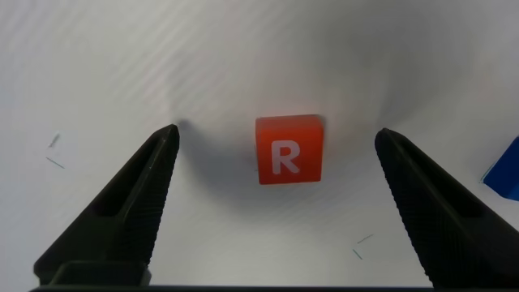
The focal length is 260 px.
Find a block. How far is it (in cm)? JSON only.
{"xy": [290, 134], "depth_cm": 11.2}
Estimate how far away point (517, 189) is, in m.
0.126
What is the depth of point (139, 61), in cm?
11.4
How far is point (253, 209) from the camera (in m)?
0.150
